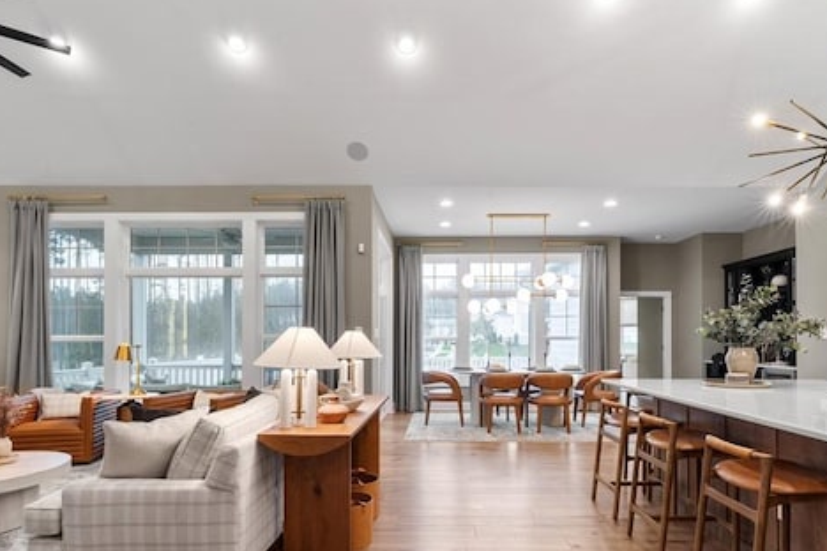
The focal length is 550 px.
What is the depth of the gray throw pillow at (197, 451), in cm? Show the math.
Endpoints: (210, 416), (182, 479)
True size ≈ 31.0 cm
Apparent size = √((210 - 182)² + (479 - 416)²) = 69 px
Depth = focal length · true size / apparent size = 550 · 31.0 / 69 = 247.1 cm
